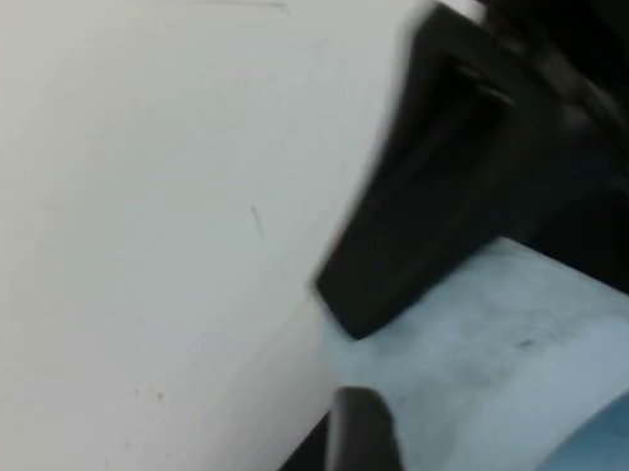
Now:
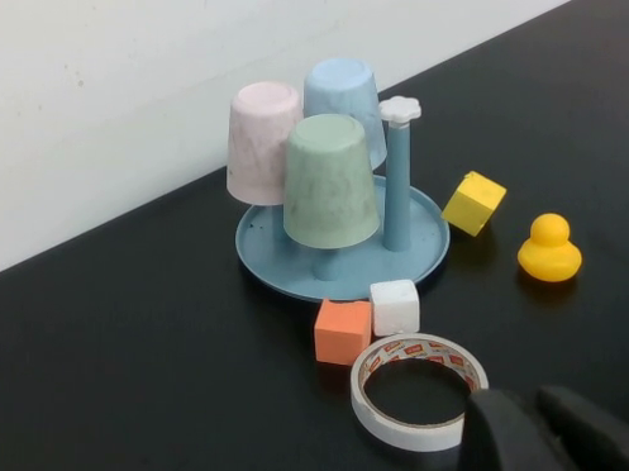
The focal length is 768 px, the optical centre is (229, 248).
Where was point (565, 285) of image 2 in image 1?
out of view
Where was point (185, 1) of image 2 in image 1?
[248, 264]
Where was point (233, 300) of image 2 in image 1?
out of view
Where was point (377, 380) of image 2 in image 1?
out of view
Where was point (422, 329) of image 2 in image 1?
out of view
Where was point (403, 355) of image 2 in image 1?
out of view
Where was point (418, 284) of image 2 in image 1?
out of view
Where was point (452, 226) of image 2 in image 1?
out of view
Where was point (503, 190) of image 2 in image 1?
out of view
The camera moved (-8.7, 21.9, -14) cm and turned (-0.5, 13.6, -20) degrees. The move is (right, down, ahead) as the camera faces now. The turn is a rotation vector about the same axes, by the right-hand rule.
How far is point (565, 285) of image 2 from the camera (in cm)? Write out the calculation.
Same point in image 1: out of view, so can't triangulate
Depth by eye ~ 64.5 cm
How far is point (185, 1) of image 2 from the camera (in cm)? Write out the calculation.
Same point in image 1: (248, 264)
Lens distortion: small
Corrected for the turn = (248, 264) rotated by (0.5, -13.6, 20) degrees = (61, 231)
Disparity in y = 231 - 1 = 230 px
Pixels from centre = 231 - 248 = -17 px
Depth = (focal length * move down - pixels from centre * move ahead) / disparity = (768 * 21.9 - (-17) * (-14)) / 230 = (16819.2 - 238) / 230 = 16581.2 / 230 = 72.1 cm
